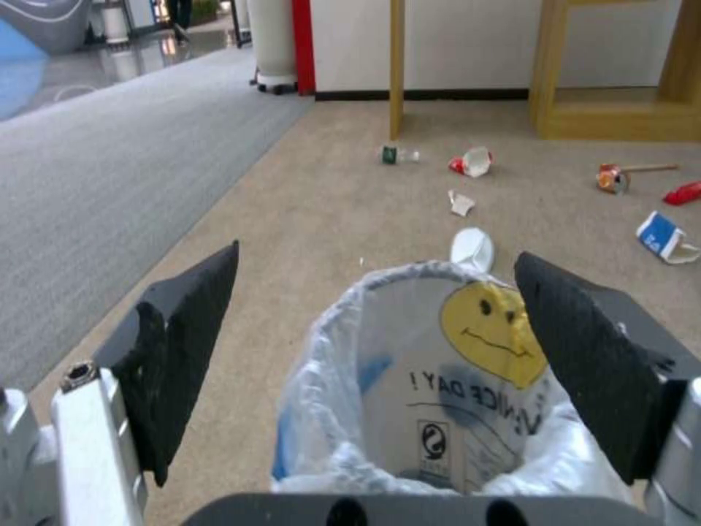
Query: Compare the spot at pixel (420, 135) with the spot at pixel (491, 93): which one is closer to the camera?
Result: The spot at pixel (420, 135).
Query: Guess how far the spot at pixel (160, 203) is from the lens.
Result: Roughly 4.3 feet.
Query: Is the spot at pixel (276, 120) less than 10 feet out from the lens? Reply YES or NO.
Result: YES.
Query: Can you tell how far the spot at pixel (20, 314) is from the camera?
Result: Roughly 2.9 feet.
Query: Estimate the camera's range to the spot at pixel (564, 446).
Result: Roughly 0.8 feet.
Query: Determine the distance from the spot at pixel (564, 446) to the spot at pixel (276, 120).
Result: Roughly 6.5 feet.
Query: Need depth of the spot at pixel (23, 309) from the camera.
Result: Roughly 2.9 feet.
